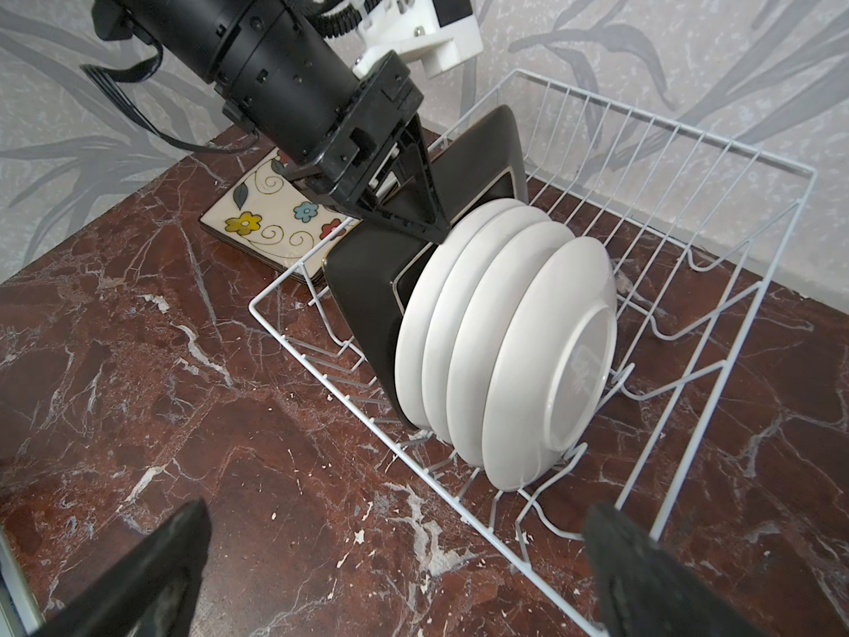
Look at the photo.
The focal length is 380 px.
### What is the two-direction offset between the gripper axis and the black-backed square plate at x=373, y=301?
left: 0.4 inches and down: 1.0 inches

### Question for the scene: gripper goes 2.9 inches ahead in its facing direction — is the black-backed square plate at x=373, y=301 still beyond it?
yes

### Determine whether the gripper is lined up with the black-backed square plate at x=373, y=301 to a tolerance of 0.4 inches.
no

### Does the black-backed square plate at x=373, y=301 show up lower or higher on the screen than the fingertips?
higher

